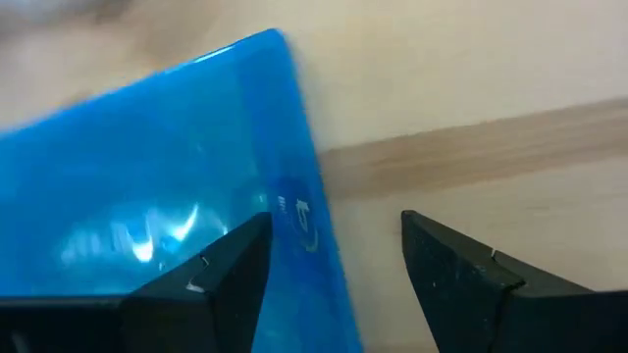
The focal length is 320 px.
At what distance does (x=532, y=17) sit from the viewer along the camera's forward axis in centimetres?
9.5

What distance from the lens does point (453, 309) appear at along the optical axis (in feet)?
0.242

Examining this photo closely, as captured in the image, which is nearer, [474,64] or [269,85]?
[474,64]

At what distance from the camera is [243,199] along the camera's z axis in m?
0.131

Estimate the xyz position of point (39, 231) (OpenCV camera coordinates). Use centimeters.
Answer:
(-13.7, 2.8, 15.8)

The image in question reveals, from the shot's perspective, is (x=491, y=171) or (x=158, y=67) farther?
(x=158, y=67)

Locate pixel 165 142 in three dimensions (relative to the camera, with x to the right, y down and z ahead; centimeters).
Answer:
(-6.3, -1.5, 13.6)

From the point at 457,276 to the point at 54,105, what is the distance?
18.0cm

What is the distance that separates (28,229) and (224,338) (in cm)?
15.7

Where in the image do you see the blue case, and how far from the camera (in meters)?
(168, 186), 0.138 meters

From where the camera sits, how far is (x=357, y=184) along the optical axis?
114mm

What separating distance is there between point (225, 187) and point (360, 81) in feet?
0.223

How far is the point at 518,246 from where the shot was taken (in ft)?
0.336

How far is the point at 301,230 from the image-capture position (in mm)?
127

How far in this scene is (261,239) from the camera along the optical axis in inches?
3.57

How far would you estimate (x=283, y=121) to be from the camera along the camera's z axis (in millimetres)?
123

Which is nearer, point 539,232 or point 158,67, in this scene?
point 539,232

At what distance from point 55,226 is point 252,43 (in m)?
0.134
